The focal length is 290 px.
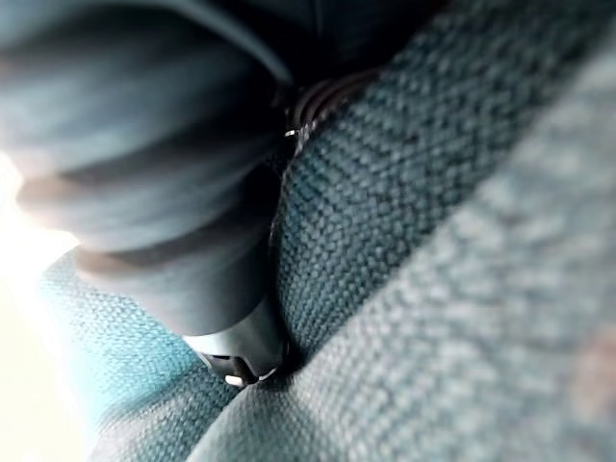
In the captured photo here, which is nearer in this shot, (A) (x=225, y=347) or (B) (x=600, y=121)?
(B) (x=600, y=121)

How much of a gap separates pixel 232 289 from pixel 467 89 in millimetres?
63

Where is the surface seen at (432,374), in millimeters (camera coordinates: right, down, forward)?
(22, 22, 49)

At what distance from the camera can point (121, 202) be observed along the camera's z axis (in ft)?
0.17

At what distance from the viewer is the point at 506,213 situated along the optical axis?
1.73 inches

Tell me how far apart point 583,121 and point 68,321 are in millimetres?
115

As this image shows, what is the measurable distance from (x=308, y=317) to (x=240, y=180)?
0.119 feet

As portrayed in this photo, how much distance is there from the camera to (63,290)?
77mm

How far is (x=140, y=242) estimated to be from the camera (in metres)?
0.06

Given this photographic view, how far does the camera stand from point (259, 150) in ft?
0.21

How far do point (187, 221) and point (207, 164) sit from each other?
0.043 ft

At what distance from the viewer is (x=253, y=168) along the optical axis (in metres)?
0.07

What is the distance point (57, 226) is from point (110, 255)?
11 mm

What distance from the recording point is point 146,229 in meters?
0.06

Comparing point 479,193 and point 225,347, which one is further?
point 225,347

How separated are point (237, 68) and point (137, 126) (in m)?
0.02

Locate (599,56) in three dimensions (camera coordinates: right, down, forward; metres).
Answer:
(0.038, -0.024, 0.036)

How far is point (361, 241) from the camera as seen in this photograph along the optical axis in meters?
0.06

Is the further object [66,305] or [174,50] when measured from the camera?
[66,305]

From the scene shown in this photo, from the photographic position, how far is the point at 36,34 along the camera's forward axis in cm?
3.8

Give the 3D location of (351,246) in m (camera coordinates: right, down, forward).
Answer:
(0.011, 0.001, 0.062)
